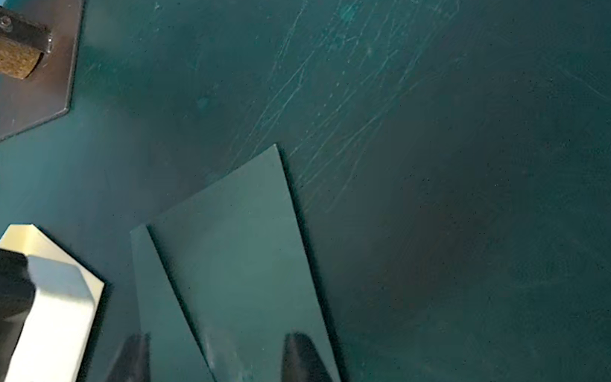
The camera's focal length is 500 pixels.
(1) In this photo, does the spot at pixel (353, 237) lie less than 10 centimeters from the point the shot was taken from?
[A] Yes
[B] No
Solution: [B]
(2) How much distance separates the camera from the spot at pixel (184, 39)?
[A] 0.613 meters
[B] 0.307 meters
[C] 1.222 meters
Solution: [B]
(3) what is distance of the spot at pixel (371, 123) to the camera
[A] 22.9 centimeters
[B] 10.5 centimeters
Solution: [A]
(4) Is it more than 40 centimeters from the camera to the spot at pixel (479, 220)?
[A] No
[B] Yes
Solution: [A]
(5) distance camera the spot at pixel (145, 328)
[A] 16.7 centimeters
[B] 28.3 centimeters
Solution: [B]
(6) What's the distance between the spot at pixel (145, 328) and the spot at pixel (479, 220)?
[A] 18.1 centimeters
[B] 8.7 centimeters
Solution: [A]
